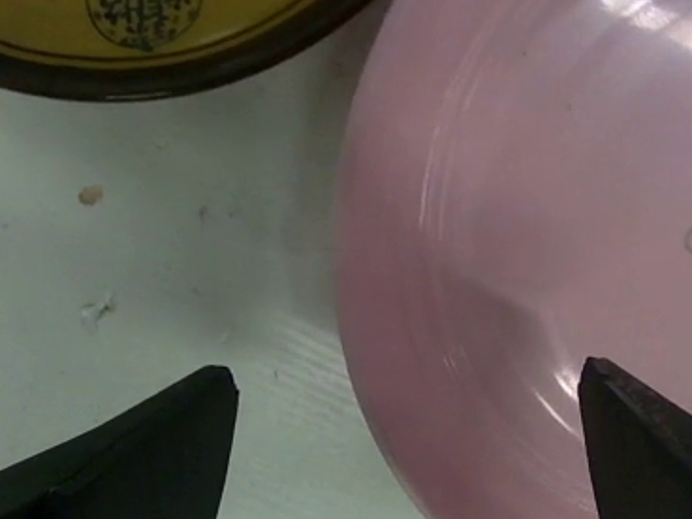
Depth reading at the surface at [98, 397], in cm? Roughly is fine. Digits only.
19

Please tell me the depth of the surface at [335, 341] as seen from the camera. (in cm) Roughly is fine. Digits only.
18

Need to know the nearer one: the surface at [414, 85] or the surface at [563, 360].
surface at [414, 85]

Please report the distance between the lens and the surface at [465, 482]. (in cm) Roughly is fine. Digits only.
17

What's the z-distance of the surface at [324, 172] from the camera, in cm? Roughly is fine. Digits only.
16

